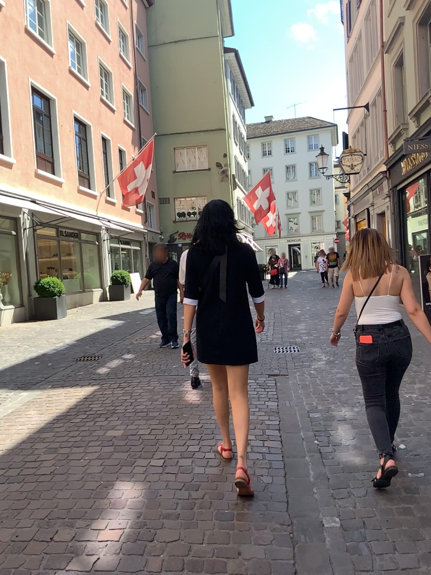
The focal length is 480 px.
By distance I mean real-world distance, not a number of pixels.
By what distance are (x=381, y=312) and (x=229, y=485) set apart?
138cm

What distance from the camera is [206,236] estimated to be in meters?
2.84

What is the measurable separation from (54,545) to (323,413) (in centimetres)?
244

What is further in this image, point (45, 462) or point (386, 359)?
point (45, 462)

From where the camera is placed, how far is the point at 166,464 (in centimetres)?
313

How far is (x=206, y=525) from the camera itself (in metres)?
2.41

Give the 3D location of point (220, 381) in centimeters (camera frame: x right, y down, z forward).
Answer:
(2, 63, 313)

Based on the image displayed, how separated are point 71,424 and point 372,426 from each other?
2390 millimetres

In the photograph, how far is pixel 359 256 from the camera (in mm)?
2965

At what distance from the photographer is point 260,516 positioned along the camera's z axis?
97.9 inches

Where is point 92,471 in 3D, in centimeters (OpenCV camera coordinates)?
(-79, 119, 306)

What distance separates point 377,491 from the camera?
2.69m

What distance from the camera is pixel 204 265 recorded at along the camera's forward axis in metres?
2.89

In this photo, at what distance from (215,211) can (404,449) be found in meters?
2.00

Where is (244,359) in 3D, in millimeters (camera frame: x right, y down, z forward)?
(172, 447, 2914)

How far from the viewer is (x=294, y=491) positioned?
2752 mm

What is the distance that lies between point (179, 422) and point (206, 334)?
1.36m

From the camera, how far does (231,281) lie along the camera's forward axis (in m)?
2.89

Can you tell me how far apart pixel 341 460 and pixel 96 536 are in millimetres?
1616
